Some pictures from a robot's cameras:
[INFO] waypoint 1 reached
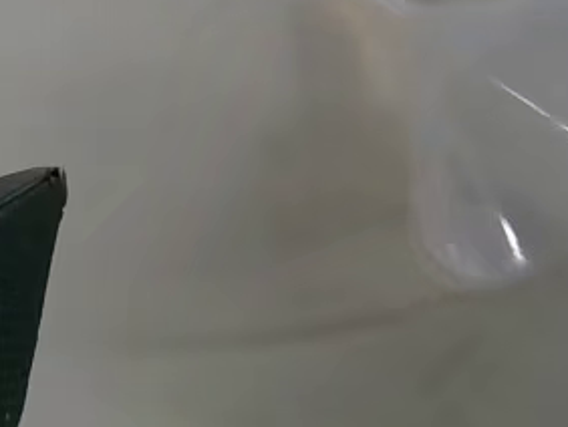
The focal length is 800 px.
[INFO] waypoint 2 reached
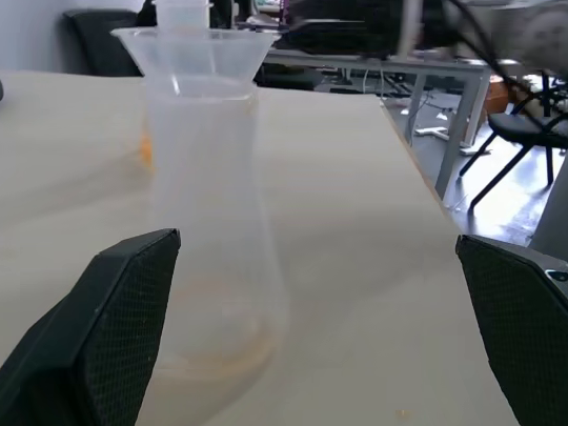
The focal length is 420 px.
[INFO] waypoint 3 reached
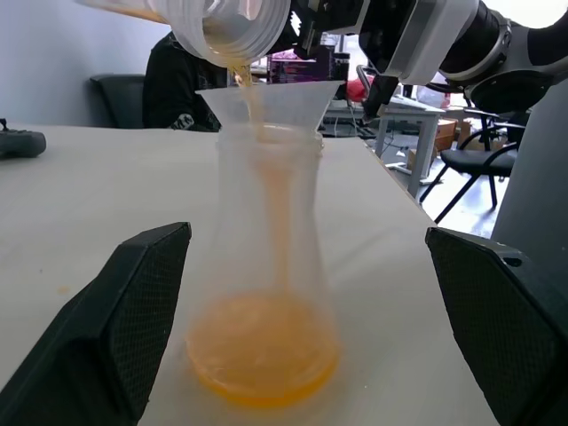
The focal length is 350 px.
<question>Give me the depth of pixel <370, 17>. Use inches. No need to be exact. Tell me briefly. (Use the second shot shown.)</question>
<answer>From the lens, pixel <370, 17> is about 12 inches away.</answer>
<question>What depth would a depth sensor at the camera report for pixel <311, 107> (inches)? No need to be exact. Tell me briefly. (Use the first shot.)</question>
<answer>Pixel <311, 107> has a depth from the camera of 6 inches.</answer>
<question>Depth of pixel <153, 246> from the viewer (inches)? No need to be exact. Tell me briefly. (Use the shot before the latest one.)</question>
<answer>In camera coordinates, pixel <153, 246> has a depth of 3 inches.</answer>
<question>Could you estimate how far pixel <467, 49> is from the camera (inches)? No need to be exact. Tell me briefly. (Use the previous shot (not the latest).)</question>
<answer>The camera is separated from pixel <467, 49> by 13 inches.</answer>
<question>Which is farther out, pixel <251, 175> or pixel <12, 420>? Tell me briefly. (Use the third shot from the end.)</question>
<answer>Of the pair pixel <251, 175> and pixel <12, 420>, the one farther out is pixel <251, 175>.</answer>
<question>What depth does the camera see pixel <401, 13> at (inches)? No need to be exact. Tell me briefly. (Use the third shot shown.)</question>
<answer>The estimated depth of pixel <401, 13> from the camera is 7 inches.</answer>
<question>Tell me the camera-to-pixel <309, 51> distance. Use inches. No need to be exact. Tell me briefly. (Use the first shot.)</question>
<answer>The distance from the camera to pixel <309, 51> is 6 inches.</answer>
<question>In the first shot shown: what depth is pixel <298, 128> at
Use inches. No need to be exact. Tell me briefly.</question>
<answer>Measured from the camera, pixel <298, 128> is 6 inches away.</answer>
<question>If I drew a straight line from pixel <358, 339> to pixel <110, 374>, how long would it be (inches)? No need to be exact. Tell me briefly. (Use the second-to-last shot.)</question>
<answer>As the crow flies, pixel <358, 339> to pixel <110, 374> is 7 inches.</answer>
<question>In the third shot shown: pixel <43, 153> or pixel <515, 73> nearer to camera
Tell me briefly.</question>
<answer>Between pixel <43, 153> and pixel <515, 73>, the one more in the foreground is pixel <515, 73>.</answer>
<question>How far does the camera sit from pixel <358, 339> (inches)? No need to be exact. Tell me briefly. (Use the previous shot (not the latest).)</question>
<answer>Measured from the camera, pixel <358, 339> is 9 inches away.</answer>
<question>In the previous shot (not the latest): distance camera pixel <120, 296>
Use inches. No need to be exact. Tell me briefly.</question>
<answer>The depth of pixel <120, 296> is 3 inches.</answer>
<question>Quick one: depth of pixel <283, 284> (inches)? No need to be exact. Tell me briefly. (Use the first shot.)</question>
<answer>Pixel <283, 284> appears at a camera distance of 5 inches.</answer>
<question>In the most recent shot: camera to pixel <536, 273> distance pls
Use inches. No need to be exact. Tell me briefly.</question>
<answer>From where the picture was taken, pixel <536, 273> is about 3 inches away.</answer>
